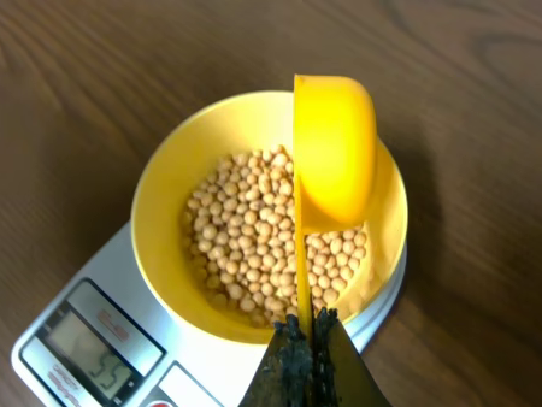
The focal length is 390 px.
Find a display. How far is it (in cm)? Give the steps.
Location: (74, 338)
Edges: (77, 367), (102, 342)
Size in the image = sqrt((102 - 77)**2 + (367 - 342)**2) = 35 px
Real size ~ 1.8 cm
Distance = focal length * real size / size in the image = 390 * 1.8 / 35 = 20.1 cm
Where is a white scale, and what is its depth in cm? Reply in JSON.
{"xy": [129, 373], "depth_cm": 20.4}
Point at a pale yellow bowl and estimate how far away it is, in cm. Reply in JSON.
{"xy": [242, 124], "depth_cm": 19.9}
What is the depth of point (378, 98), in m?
0.293
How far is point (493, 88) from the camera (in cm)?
29.3
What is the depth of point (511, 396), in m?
0.212
